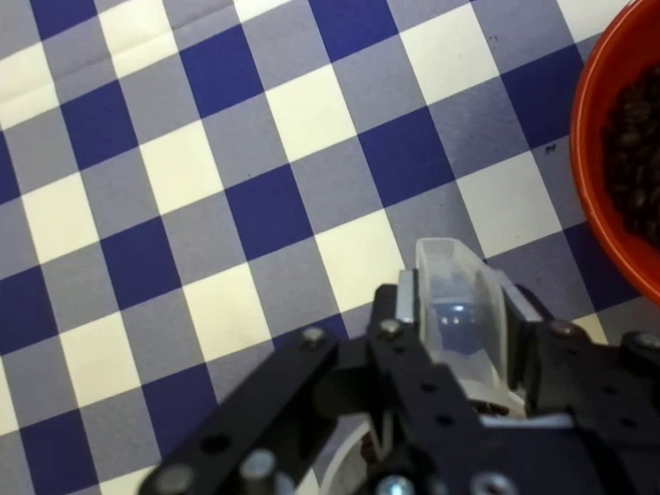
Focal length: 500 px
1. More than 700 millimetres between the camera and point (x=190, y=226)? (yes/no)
No.
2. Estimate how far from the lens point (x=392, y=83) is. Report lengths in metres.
I'd say 0.272 metres.
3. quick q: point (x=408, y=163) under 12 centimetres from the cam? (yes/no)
No.
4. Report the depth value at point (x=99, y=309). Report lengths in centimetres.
Around 30.0 centimetres.
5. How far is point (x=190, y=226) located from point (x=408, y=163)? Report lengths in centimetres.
Just about 12.7 centimetres.
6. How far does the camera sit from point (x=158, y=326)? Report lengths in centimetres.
It's 29.2 centimetres away.
